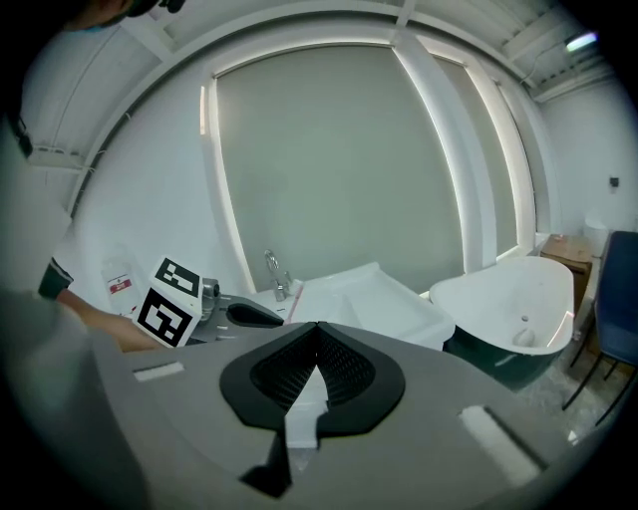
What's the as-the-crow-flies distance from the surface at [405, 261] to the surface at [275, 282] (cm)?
80.0 centimeters
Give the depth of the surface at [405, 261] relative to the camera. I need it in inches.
35.7 inches
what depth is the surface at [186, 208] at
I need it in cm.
68.0 centimeters
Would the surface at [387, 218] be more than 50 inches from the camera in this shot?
no
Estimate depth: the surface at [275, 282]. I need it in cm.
68.2 centimeters
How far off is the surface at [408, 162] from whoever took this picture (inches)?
32.1 inches
